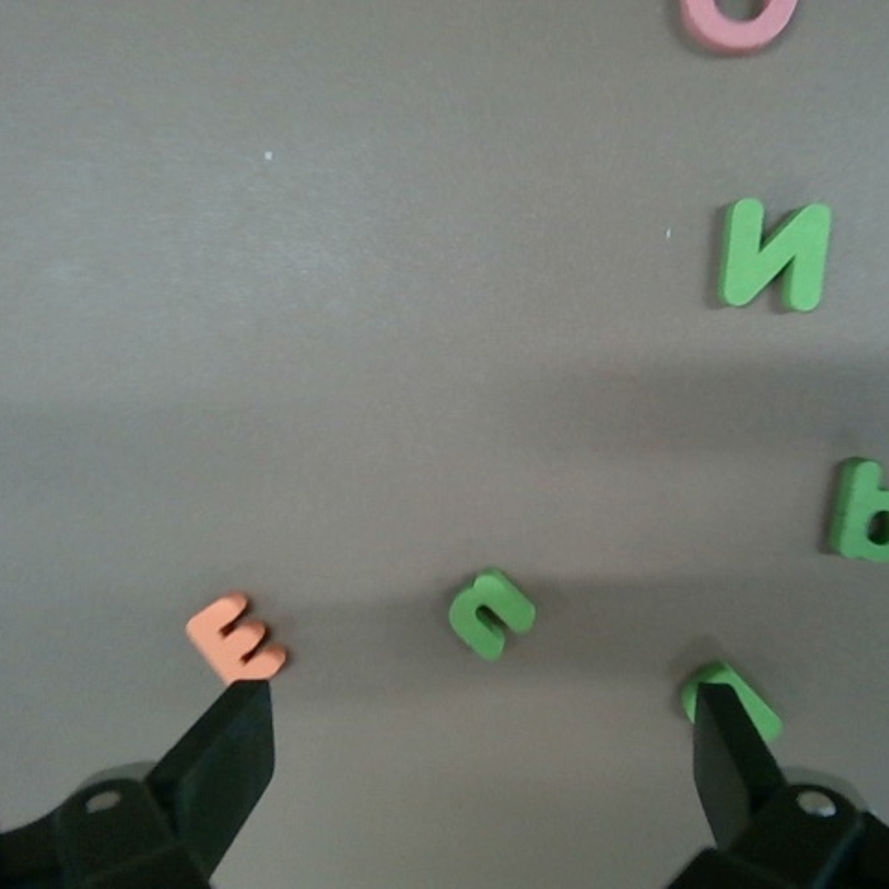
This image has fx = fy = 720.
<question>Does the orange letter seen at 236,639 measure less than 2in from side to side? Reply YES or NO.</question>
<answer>YES</answer>
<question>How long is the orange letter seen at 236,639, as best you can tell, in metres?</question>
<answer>0.032m end to end.</answer>
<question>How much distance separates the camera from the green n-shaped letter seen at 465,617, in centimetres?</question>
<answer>It's roughly 24.0cm from the lens.</answer>
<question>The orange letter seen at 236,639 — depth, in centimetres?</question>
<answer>Roughly 24.3cm.</answer>
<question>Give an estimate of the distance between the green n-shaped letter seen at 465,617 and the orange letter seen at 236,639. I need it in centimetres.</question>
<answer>About 7.9cm.</answer>
